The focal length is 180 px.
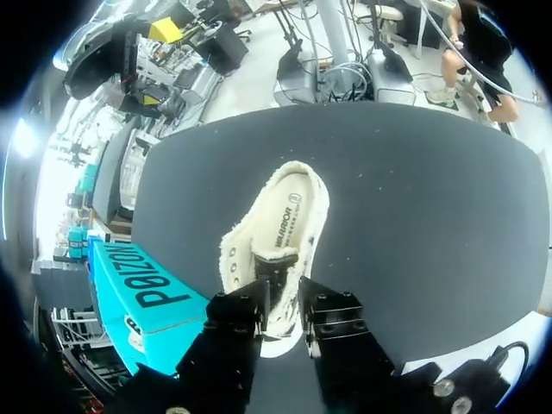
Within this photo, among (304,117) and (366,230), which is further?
(304,117)

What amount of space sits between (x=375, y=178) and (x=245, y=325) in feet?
0.736

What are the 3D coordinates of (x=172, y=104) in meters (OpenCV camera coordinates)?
(-1.276, -1.255, 1.556)

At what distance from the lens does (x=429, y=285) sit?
16.6 cm

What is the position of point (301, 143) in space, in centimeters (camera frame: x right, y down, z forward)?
(2.9, -10.6, 26.4)

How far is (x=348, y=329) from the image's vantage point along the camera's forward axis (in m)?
0.065

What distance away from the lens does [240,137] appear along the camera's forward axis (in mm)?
314

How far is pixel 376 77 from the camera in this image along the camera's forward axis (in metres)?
0.651

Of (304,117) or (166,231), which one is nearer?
(304,117)

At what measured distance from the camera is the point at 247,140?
305 millimetres

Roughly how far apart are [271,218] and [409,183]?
0.186 m

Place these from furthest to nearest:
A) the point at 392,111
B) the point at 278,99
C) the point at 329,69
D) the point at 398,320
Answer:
the point at 278,99 > the point at 329,69 > the point at 392,111 > the point at 398,320

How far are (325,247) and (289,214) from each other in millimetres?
71

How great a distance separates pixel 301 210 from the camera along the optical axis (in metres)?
0.196

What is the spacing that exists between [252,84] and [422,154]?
5.511 ft

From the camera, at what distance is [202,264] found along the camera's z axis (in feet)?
0.993

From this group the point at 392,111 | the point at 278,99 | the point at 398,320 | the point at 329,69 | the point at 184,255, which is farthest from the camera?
the point at 278,99

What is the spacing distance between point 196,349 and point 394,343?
0.839 feet

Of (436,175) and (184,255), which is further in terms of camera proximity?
(184,255)

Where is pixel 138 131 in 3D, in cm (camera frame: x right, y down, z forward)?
(-93.1, -52.5, 81.1)

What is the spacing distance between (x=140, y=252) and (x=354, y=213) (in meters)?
0.520

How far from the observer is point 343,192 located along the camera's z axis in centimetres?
23.0

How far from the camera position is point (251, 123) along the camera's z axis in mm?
310
